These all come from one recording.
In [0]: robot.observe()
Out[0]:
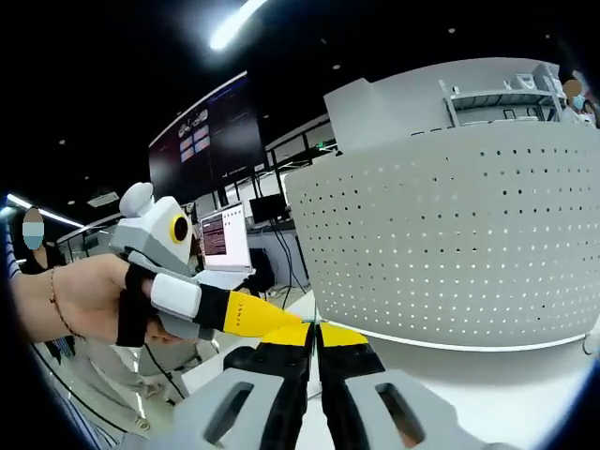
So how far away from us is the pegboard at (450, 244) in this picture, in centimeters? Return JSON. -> {"result_cm": 23.3}
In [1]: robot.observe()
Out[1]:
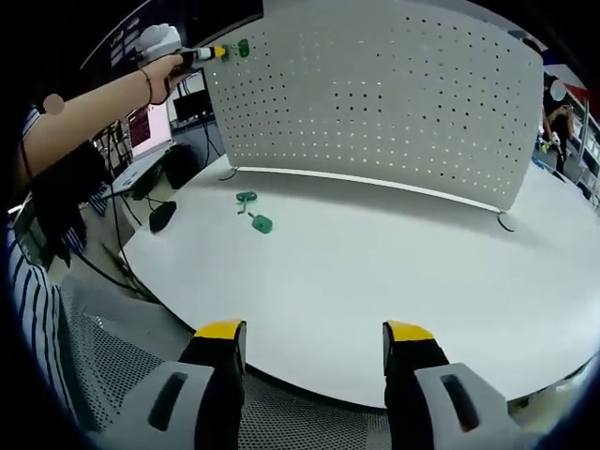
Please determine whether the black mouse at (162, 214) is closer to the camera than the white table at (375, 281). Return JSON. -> {"result": false}
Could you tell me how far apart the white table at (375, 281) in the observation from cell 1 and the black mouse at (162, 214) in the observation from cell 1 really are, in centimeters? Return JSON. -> {"result_cm": 47.1}
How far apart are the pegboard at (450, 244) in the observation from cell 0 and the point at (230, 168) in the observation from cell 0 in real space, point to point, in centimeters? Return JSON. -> {"result_cm": 57.5}
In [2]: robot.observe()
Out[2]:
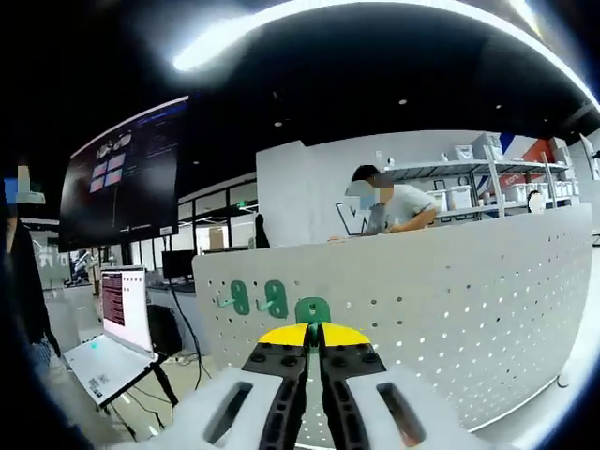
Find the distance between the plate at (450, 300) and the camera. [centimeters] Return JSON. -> {"result_cm": 15.5}
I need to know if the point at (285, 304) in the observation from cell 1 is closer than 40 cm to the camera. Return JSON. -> {"result": true}
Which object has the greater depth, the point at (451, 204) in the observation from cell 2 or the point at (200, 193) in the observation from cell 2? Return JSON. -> {"result": "point at (200, 193) in the observation from cell 2"}
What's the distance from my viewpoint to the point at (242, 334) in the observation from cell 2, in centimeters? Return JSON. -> {"result_cm": 22.3}
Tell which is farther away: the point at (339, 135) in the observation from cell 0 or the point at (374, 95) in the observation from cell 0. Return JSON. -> {"result": "point at (339, 135) in the observation from cell 0"}
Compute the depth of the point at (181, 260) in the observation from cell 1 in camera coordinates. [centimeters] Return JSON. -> {"result_cm": 29.3}
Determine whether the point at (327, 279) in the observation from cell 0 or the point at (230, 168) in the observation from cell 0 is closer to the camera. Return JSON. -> {"result": "point at (327, 279) in the observation from cell 0"}
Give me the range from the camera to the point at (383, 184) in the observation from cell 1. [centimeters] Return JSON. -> {"result_cm": 37.9}
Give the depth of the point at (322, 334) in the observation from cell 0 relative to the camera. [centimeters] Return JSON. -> {"result_cm": 8.8}
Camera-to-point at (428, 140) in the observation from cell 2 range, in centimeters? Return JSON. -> {"result_cm": 238.3}
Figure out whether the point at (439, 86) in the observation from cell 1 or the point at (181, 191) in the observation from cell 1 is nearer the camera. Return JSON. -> {"result": "point at (439, 86) in the observation from cell 1"}
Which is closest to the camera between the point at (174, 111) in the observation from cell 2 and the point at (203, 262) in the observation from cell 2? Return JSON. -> {"result": "point at (203, 262) in the observation from cell 2"}
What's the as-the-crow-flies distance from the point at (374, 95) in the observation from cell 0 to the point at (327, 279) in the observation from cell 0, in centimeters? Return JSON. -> {"result_cm": 294.6}
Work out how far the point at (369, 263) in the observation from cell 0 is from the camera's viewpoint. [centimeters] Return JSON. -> {"result_cm": 34.0}
